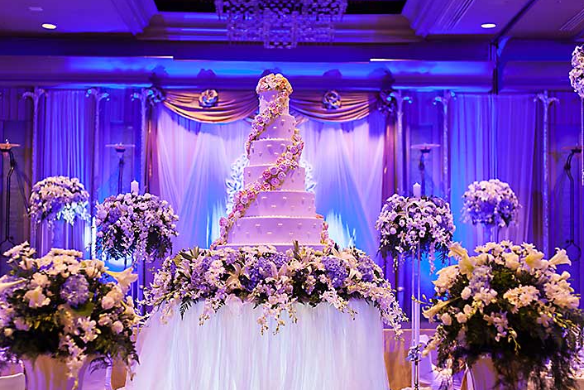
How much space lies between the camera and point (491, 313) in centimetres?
344

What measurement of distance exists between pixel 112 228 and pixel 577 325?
23.1 ft

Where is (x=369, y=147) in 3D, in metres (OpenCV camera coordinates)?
(1.16, -0.71, 12.40)

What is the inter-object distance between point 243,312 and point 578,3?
666 cm

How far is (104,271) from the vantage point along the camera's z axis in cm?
347

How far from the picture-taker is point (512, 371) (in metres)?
3.36

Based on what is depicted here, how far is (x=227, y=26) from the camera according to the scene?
34.4ft

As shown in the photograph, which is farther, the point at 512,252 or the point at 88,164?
the point at 88,164

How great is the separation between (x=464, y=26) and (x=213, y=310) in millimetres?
7098

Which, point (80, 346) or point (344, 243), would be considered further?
point (344, 243)

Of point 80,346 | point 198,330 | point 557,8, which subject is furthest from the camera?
point 557,8

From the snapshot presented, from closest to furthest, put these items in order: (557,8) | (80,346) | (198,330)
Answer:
(80,346) < (198,330) < (557,8)

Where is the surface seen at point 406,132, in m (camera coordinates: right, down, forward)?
(1.70, -0.93, 12.24)

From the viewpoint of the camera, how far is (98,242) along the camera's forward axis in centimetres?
1055

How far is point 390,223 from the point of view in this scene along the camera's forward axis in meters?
9.40

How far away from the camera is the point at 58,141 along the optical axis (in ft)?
39.3

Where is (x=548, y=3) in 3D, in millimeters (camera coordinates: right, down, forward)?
(3273, -2443, 10610)

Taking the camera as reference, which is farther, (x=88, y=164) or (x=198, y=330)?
(x=88, y=164)

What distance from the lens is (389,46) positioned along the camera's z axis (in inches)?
494

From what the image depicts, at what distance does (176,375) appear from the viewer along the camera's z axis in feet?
22.0

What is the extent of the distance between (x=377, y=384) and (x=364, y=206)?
5.67 m

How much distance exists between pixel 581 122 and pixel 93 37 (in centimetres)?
732

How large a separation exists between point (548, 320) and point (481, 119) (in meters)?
9.33
